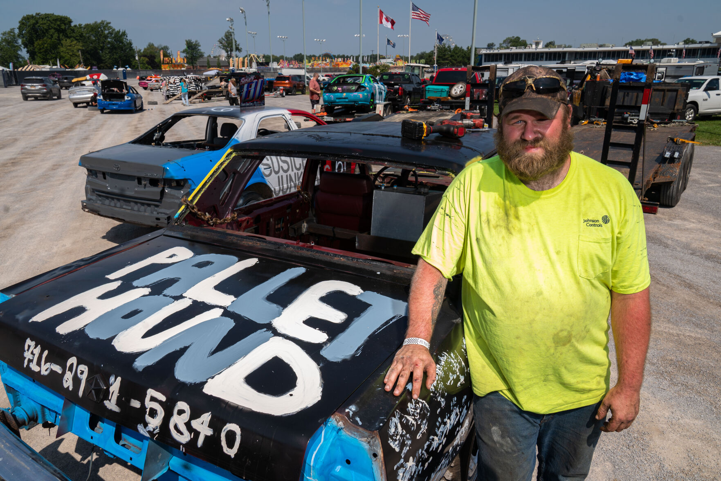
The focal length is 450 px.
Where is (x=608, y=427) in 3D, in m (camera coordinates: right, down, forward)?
(0.90, 0.68, 1.65)

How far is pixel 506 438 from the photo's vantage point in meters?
1.71

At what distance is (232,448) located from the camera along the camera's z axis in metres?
1.43

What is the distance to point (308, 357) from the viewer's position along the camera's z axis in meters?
1.71

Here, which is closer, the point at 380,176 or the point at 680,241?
the point at 380,176

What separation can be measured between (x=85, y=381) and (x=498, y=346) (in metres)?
1.57

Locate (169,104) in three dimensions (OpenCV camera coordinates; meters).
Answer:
(-11.61, -8.27, 27.67)

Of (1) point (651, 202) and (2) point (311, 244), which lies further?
(1) point (651, 202)

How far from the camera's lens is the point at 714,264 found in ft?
18.3

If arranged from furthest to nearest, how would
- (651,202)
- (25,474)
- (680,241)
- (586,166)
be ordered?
(651,202)
(680,241)
(586,166)
(25,474)

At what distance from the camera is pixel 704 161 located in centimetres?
1218

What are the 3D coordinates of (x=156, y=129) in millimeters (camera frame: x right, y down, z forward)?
(-3036, -1646, 6770)

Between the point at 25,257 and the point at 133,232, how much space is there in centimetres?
133

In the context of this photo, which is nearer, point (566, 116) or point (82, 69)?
point (566, 116)

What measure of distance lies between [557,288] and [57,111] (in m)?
27.5

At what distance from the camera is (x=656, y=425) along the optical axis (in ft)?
9.81

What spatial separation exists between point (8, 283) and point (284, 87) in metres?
32.3

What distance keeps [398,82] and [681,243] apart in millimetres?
20003

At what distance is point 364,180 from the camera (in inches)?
128

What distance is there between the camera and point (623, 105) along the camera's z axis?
7.34 metres

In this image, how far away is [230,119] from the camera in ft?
22.6

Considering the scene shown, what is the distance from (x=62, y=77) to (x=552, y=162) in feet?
168

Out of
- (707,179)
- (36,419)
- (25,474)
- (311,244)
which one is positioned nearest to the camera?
(25,474)
